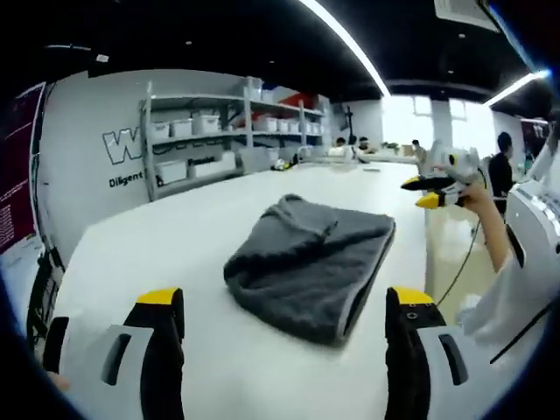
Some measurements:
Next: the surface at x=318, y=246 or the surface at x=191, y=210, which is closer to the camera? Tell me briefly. the surface at x=318, y=246
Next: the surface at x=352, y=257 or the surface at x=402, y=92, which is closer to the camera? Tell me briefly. the surface at x=352, y=257
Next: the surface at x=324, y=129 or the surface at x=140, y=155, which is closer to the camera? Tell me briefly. the surface at x=140, y=155
